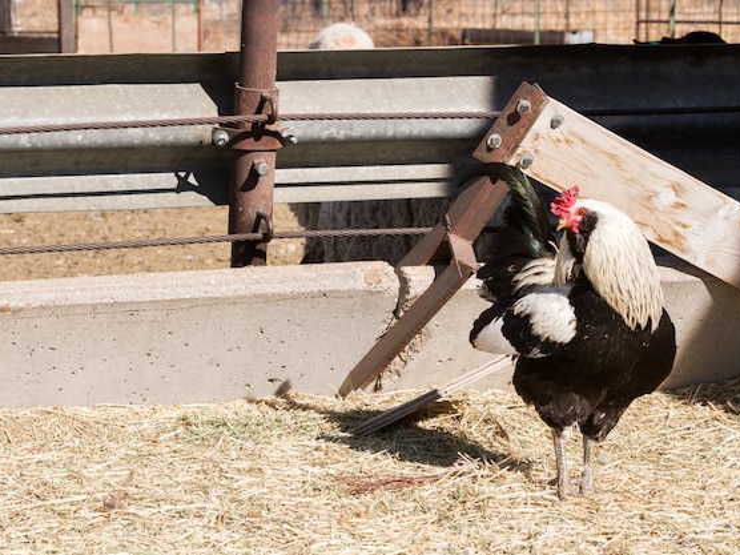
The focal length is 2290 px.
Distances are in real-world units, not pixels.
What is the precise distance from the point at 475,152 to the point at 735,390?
1713 millimetres

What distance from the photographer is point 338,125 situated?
8.95 meters

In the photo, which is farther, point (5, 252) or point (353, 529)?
point (5, 252)

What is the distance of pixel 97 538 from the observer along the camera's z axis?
21.8 feet

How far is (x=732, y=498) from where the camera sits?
7.56 metres

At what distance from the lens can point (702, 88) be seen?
9694mm

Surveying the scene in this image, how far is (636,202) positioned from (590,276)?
1.49 m

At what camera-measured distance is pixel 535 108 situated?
8.46 metres

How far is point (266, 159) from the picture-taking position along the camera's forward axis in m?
8.82

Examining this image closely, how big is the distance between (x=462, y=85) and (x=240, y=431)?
1.87 metres

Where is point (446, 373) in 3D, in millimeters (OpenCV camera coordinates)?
(313, 392, 9358)

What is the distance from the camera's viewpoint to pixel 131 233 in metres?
16.8

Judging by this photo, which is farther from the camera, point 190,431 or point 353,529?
point 190,431

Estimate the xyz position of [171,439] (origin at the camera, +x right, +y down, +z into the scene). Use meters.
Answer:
(-0.71, 0.58, 8.22)

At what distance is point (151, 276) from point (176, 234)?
8.01 meters

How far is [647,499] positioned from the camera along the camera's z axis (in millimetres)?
7526

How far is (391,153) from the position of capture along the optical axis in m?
9.23

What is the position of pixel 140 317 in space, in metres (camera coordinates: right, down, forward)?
(-0.86, 0.15, 8.54)

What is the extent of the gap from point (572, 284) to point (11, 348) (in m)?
2.13

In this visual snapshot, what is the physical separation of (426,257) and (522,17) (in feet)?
112
